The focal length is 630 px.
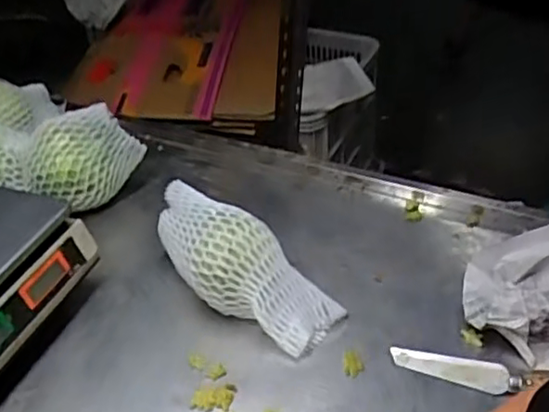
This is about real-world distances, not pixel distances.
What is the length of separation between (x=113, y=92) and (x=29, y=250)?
85.3 centimetres

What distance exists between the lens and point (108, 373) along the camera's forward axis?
24.43 inches

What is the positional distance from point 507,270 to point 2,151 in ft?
2.085

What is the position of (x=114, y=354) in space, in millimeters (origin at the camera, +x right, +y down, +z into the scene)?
(-162, 151, 640)

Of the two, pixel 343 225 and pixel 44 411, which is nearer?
pixel 44 411

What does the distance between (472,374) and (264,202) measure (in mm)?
338

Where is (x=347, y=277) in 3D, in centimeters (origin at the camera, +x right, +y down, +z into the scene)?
(8.3, 8.2, 72.1)

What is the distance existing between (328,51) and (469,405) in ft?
4.114

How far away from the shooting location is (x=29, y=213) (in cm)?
66.0

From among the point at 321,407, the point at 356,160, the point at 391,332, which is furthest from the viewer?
the point at 356,160

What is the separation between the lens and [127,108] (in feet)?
4.179

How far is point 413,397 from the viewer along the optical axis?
59.0 cm

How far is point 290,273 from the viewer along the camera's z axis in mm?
653

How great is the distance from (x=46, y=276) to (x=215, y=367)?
0.631ft

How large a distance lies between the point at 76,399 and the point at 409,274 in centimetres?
38.5

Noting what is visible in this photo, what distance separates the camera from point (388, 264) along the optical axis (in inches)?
29.26

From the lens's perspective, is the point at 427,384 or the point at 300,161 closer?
the point at 427,384

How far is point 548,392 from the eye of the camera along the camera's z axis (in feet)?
1.180

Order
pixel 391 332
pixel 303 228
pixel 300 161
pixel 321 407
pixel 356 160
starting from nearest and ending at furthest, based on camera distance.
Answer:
pixel 321 407, pixel 391 332, pixel 303 228, pixel 300 161, pixel 356 160

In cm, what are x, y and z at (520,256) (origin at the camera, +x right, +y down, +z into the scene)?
(27.2, 5.6, 69.2)

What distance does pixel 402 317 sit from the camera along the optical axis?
673mm

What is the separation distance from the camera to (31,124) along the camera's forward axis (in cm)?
94.6
